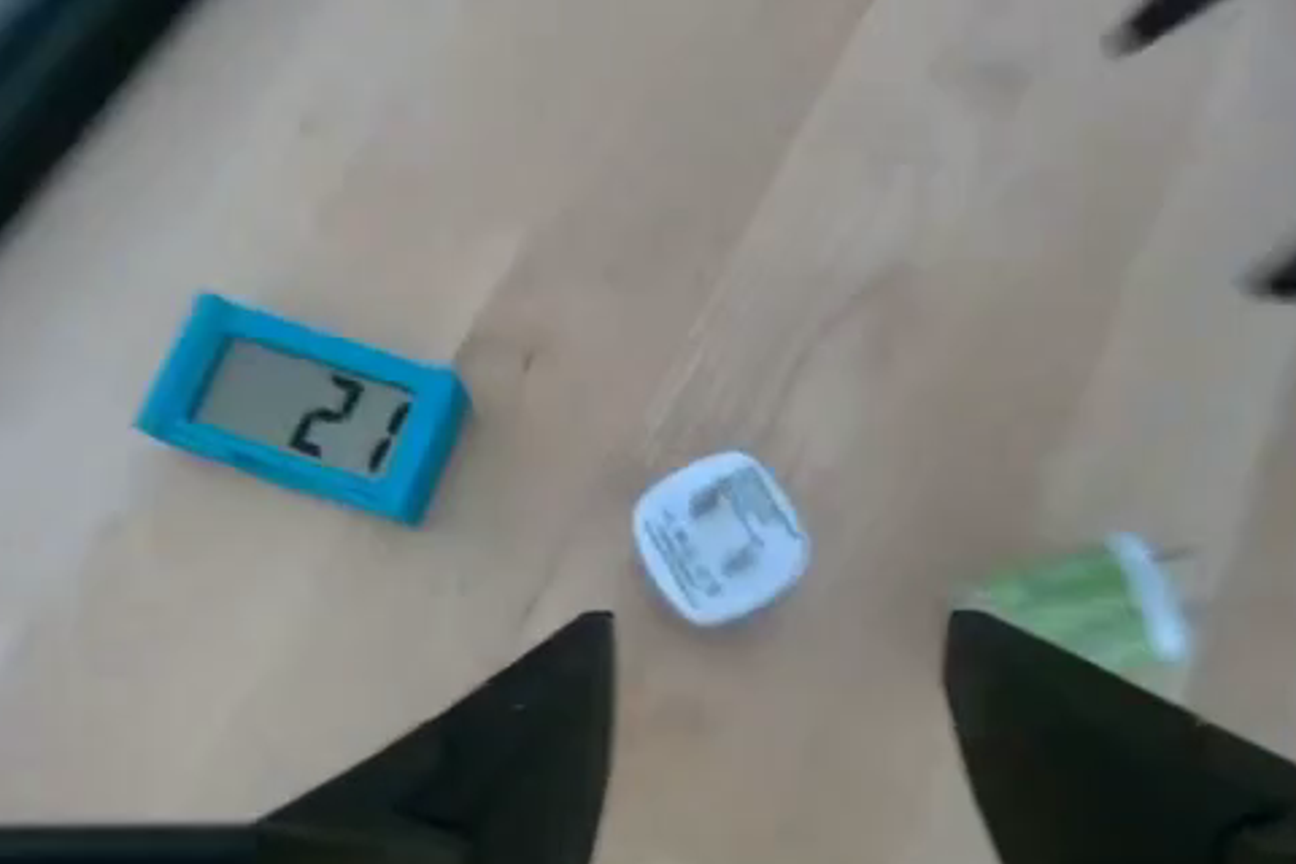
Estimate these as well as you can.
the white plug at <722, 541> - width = 0.031 metres
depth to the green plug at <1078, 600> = 0.172 metres
